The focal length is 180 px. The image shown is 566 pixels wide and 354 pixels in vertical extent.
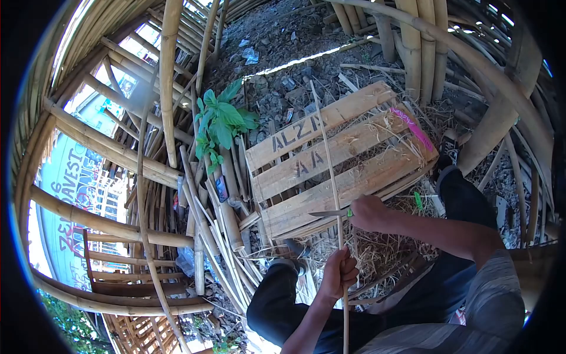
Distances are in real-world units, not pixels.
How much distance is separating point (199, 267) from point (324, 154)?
1.171 m

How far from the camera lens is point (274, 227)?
1.821ft

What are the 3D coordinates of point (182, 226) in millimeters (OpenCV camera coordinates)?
(-956, 472, 1363)

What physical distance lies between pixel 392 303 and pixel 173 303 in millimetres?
1224

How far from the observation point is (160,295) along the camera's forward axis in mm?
683

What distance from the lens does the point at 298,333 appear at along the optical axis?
11.74 inches

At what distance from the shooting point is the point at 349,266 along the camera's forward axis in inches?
13.15

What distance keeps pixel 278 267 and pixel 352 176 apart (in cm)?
45.4

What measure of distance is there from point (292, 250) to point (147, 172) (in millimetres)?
1168

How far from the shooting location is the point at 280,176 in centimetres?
59.5

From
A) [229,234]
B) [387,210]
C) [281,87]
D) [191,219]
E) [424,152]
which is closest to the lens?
[387,210]

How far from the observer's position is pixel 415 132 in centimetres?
44.1

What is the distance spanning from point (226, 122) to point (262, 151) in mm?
502

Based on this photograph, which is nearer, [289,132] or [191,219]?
[289,132]

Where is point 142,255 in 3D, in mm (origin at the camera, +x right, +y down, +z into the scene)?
(-1164, 644, 964)

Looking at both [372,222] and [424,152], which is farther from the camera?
[424,152]

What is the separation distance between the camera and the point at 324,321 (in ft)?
0.993

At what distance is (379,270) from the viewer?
0.667 meters

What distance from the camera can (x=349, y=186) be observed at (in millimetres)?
497

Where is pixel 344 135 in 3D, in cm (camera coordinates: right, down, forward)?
(17.1, -12.2, 54.4)

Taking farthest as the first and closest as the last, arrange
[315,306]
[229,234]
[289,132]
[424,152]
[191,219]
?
1. [191,219]
2. [229,234]
3. [289,132]
4. [424,152]
5. [315,306]

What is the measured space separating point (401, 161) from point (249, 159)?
518mm

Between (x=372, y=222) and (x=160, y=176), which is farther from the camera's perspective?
(x=160, y=176)
